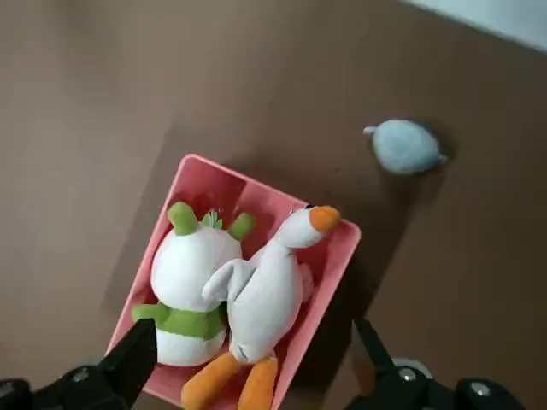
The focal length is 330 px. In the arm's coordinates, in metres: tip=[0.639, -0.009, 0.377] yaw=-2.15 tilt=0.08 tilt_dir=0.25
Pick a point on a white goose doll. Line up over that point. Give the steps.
White goose doll: pixel (262, 290)
Going straight down, the gripper lands at: (281, 235)
Offset right in the image ≈ -0.025 m
Offset up in the image ≈ -0.071 m
Image right, in the arm's axes = (cos(yaw), sin(yaw)) = (cos(-2.15), sin(-2.15)) = (-0.547, -0.837)
Image up, in the arm's axes = (-sin(yaw), cos(yaw)) = (0.837, -0.547)
Move = offset right × image right + offset up × image up = -0.025 × (-0.547, -0.837) + (-0.071) × (0.837, -0.547) = (-0.046, 0.060) m
Target = tip + move = (0.639, -0.009) + (-0.046, 0.060) = (0.593, 0.051) m
Length of the move = √((-0.046)² + 0.060²) = 0.076 m
Lined up already (within 0.02 m)? 0.076 ≥ 0.02, so no
